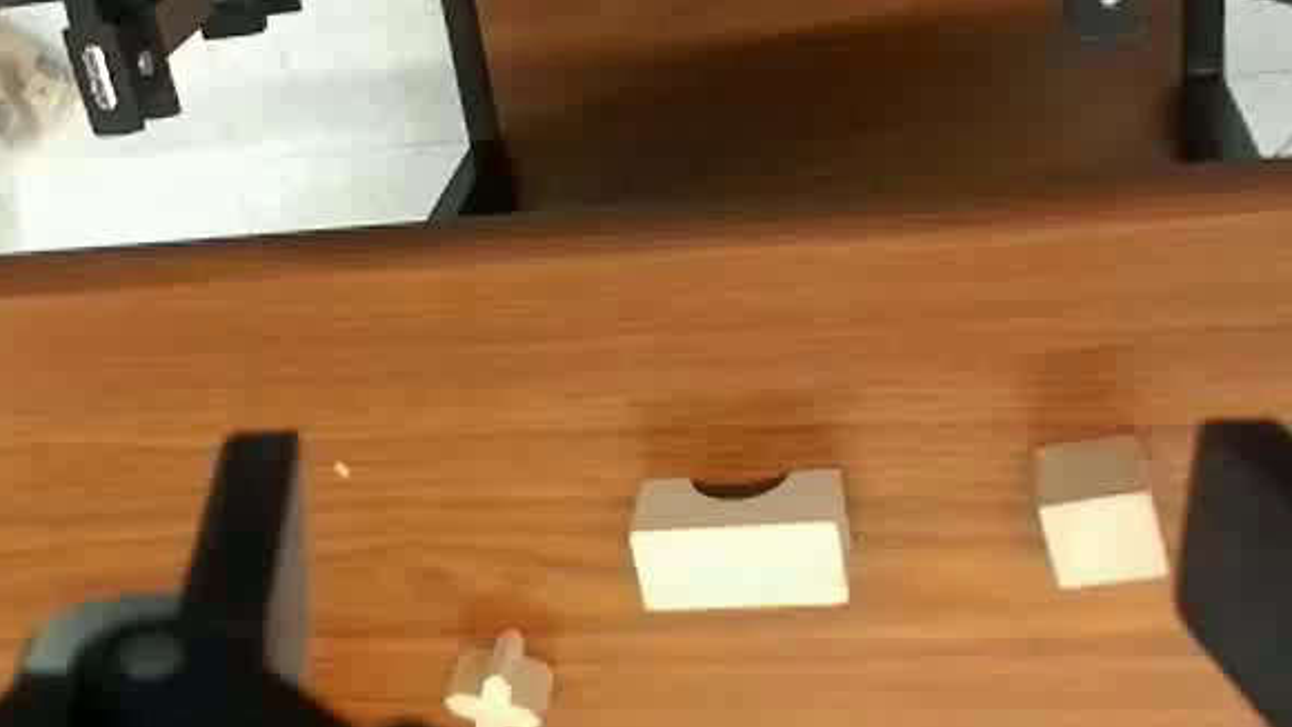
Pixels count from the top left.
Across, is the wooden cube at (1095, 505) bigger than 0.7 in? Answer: Yes.
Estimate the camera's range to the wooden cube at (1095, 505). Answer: About 17.8 in.
